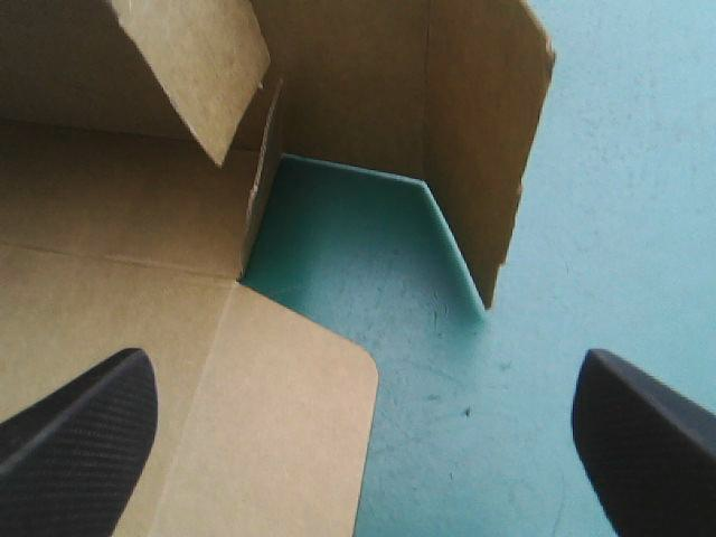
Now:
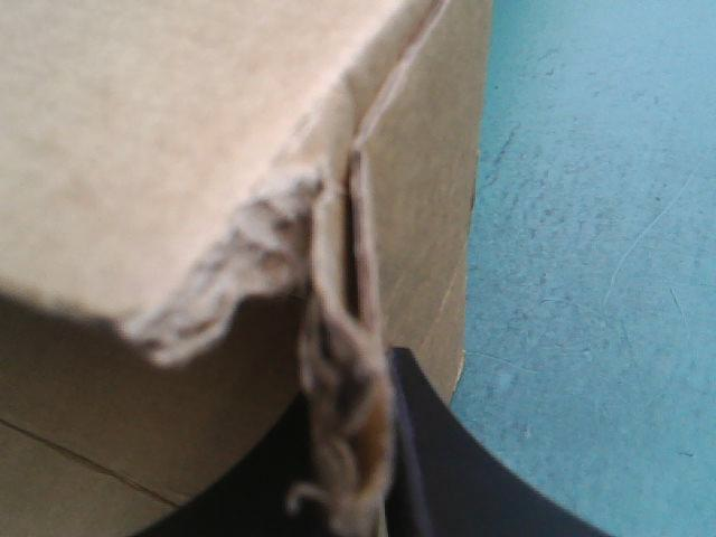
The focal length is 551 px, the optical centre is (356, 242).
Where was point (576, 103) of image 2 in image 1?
out of view
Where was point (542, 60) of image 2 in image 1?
out of view
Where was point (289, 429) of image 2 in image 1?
on the gripper
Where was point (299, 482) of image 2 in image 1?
on the gripper
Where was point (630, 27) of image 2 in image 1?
out of view
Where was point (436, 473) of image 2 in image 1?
on the gripper
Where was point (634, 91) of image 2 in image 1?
out of view
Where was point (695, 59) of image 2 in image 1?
out of view
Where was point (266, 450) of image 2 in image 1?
on the gripper
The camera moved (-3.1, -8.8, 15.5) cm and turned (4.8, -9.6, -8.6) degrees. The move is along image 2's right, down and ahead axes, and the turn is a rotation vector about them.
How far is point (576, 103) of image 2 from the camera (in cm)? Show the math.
Same point in image 1: out of view, so can't triangulate
Depth by eye ≈ 31.6 cm
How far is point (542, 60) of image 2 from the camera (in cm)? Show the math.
Same point in image 1: out of view, so can't triangulate
Depth by eye ≈ 34.0 cm
